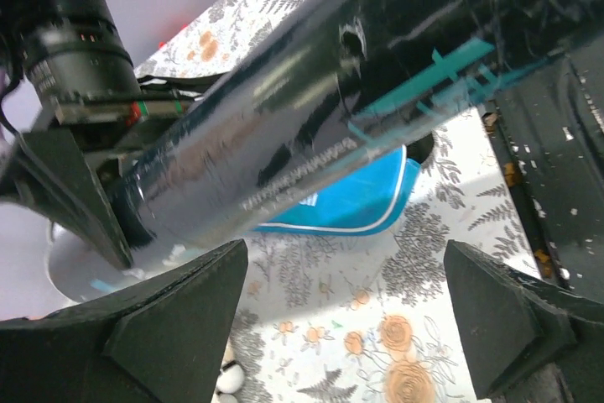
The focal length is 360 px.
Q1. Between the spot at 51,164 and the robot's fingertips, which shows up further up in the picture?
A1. The spot at 51,164.

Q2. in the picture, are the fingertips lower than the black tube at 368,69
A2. Yes.

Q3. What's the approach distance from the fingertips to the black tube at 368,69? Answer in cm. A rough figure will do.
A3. 2 centimeters.

